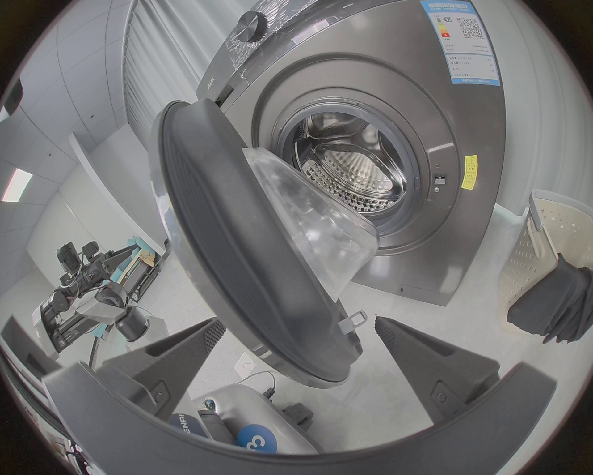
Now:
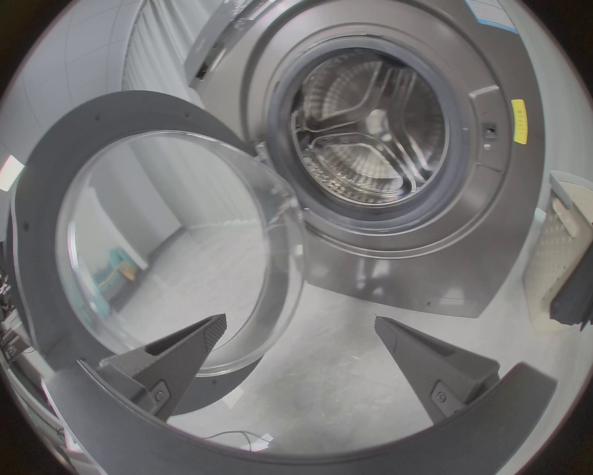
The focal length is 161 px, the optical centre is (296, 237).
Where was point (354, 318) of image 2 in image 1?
[345, 295]
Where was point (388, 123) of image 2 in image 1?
[380, 136]
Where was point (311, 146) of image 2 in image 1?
[314, 150]
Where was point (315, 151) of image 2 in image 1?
[317, 155]
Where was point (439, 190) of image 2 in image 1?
[401, 212]
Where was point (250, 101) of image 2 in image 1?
[260, 134]
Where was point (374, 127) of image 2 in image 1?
[368, 137]
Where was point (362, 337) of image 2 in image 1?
[350, 311]
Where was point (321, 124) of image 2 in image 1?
[323, 133]
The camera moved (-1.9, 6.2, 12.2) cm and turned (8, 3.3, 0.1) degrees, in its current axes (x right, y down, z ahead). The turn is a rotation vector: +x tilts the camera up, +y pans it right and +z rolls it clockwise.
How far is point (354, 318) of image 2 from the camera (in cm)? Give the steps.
In image 1: (345, 295)
Lens distortion: too large to triangulate
Depth by eye ≈ 46.7 cm
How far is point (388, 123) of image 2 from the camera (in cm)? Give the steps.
In image 1: (380, 136)
Lens distortion: too large to triangulate
Depth by eye ≈ 35.7 cm
